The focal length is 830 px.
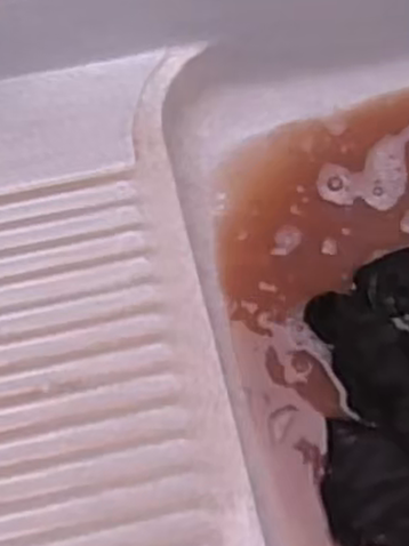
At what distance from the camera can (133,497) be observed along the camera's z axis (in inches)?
17.02

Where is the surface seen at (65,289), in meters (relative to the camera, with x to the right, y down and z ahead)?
(-0.081, 0.010, 0.484)

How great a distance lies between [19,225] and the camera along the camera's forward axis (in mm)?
502

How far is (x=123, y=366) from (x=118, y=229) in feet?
0.28

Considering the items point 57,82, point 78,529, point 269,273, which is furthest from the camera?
point 269,273

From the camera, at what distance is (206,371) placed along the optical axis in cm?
46.8

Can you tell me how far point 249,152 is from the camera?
62.4 centimetres

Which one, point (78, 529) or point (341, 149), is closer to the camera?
point (78, 529)

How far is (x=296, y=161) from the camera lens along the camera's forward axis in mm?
624

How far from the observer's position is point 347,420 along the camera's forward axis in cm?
56.5

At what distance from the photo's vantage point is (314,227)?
612 millimetres

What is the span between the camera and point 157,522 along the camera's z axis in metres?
0.43

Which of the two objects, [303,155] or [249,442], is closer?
[249,442]

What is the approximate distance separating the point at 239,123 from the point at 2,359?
10.40 inches

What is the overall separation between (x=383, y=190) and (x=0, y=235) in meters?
0.29

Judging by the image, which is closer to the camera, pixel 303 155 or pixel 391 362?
pixel 391 362

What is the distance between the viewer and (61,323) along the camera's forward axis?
476 mm

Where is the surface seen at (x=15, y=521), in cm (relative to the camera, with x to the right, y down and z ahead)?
(-9.7, 12.6, 42.9)

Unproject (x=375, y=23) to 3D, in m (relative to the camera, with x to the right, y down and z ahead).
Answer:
(0.129, -0.189, 0.624)

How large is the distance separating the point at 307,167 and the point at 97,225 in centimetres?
19.5

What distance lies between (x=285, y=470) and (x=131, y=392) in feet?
0.50

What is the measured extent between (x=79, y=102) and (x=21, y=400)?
19.8 cm

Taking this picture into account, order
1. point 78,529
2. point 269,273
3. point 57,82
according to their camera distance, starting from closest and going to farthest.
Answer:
point 78,529 < point 57,82 < point 269,273
